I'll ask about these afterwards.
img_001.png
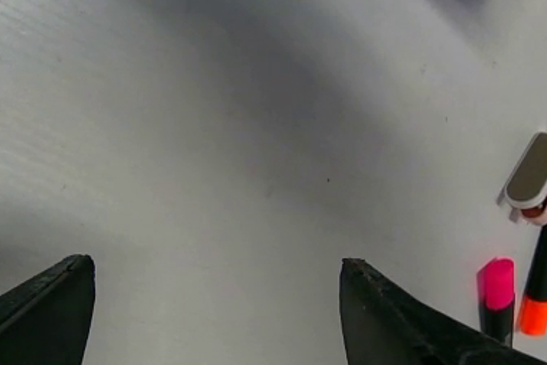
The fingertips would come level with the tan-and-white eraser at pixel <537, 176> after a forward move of 19.1 centimetres.
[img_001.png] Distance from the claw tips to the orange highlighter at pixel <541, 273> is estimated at 41.3 centimetres.
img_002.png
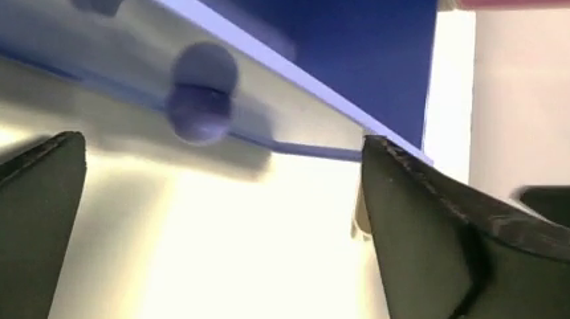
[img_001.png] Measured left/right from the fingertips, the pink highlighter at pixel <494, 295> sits 20.2 centimetres right.
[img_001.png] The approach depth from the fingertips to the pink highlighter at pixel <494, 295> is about 13.9 centimetres.
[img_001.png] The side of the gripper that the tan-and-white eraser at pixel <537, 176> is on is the right.
